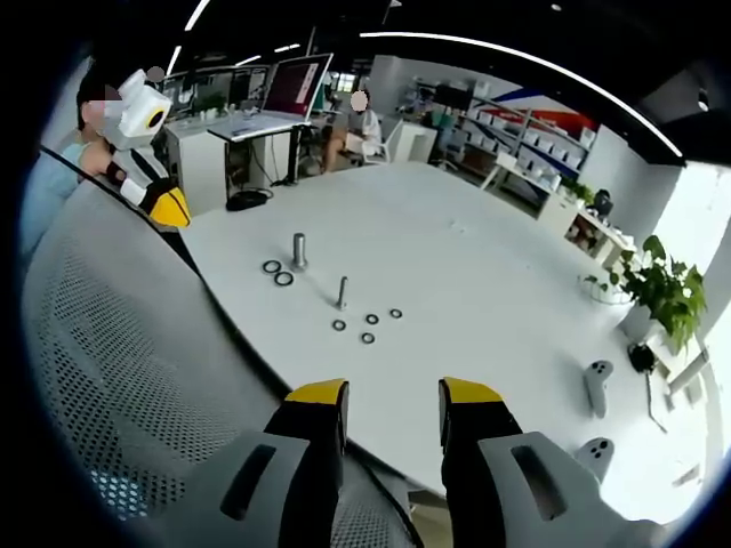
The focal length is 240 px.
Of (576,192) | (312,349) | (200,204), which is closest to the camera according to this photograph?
(312,349)

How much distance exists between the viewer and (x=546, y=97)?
3458 mm

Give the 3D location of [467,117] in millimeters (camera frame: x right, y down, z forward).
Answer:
(2089, -3805, 4689)

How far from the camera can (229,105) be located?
2.319 metres

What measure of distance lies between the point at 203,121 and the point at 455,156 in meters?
4.800

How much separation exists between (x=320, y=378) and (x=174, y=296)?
0.815 ft

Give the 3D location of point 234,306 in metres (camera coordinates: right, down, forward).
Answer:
(-0.221, 0.049, 0.313)

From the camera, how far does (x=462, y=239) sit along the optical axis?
0.628m

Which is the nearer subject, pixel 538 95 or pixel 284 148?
pixel 284 148

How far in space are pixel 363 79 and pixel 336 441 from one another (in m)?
6.479

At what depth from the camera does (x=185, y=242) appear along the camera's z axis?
15.18 inches

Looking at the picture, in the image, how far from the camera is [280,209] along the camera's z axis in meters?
0.547

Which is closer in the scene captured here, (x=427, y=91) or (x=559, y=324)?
(x=559, y=324)

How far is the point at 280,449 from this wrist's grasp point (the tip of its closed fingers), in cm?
8.5

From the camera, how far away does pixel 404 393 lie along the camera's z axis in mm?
278

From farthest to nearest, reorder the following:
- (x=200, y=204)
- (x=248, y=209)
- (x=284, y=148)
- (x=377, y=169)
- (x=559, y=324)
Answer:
(x=284, y=148) → (x=200, y=204) → (x=377, y=169) → (x=248, y=209) → (x=559, y=324)

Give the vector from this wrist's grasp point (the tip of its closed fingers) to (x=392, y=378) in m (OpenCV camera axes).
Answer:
(0.003, 0.080, 0.163)

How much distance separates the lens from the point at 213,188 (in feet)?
5.597

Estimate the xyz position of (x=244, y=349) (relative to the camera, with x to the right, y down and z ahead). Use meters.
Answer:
(-0.185, 0.103, 0.278)

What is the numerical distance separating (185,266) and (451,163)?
556.4 cm

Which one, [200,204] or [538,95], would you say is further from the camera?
[538,95]

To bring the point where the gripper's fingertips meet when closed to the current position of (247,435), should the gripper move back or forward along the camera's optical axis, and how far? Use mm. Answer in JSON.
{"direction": "back", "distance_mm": 71}

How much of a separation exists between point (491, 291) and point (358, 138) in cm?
266.8

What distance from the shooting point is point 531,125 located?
3.919 meters

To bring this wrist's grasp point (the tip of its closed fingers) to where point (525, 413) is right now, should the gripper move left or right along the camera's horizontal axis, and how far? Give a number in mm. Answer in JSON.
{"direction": "right", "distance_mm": 207}

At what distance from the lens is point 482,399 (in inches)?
3.10

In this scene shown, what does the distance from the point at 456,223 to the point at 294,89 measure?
2.407ft
